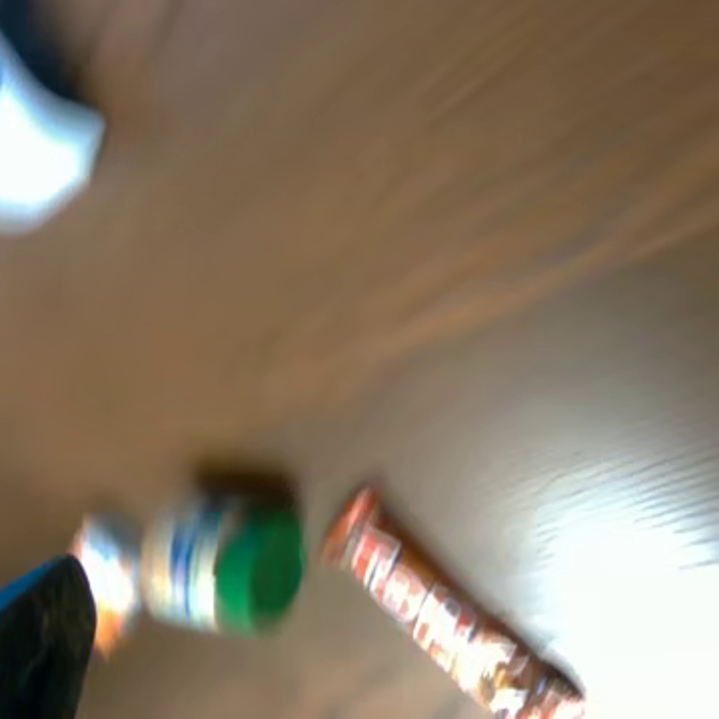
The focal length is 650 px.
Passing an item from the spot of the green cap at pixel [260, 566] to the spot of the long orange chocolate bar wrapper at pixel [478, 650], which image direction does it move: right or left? right
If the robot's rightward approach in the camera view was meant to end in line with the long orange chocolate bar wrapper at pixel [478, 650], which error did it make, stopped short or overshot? stopped short
